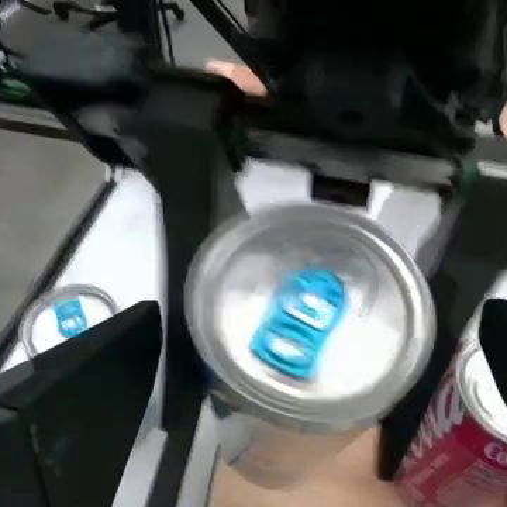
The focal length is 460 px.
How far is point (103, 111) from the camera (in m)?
0.126
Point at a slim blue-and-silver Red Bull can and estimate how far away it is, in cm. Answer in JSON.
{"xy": [311, 310], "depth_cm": 9.5}
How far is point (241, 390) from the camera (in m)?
0.087
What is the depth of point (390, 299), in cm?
9.9
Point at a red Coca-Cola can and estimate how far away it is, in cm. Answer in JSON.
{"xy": [468, 464], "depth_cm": 20.6}
